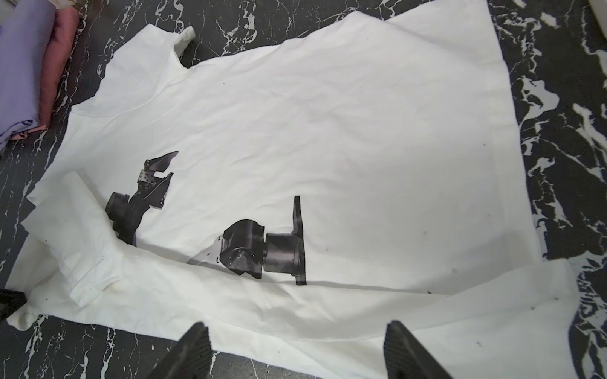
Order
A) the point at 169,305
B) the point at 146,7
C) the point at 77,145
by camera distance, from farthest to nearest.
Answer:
the point at 146,7, the point at 77,145, the point at 169,305

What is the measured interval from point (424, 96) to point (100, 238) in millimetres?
412

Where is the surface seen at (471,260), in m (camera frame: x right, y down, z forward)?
(0.144, 0.057, 0.221)

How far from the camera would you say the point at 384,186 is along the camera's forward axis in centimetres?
25.7

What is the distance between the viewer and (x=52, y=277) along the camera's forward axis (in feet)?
1.119

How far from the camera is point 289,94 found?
319 millimetres

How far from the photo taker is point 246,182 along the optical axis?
0.303 meters

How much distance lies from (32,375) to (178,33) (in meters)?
0.506

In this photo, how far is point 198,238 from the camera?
0.989ft

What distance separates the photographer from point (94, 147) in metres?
0.394

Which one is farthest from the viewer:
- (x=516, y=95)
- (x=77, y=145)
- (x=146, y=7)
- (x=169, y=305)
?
(x=146, y=7)

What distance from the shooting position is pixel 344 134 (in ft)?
0.930

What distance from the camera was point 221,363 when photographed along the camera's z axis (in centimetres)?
26.0

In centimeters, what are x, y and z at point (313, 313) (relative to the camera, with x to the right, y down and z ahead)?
(0.9, 11.2, 24.5)

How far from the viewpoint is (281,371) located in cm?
24.2

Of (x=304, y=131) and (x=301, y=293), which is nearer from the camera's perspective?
(x=301, y=293)

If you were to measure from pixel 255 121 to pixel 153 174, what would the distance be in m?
0.163

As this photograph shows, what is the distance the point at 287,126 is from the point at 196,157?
13.2 centimetres

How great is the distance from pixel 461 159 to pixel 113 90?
518 millimetres

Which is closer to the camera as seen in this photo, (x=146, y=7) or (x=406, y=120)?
(x=406, y=120)

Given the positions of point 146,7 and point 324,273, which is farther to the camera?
point 146,7

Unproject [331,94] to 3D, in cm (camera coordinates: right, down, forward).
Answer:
(3.2, -10.6, 30.2)

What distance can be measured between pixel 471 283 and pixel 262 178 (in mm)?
225
